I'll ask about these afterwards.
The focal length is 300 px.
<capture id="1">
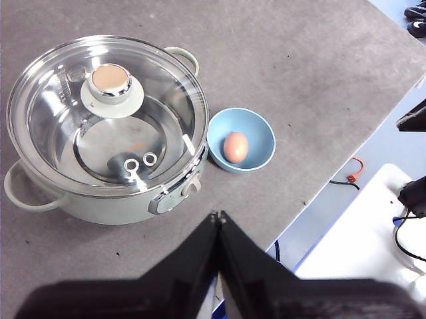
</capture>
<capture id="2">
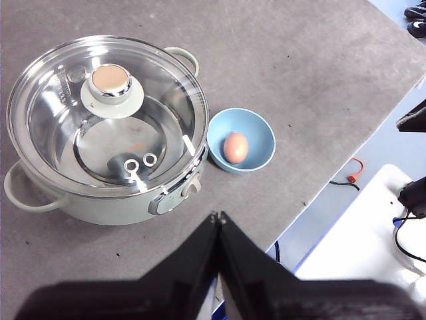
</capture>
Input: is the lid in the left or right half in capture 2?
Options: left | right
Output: left
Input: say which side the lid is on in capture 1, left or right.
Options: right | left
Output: left
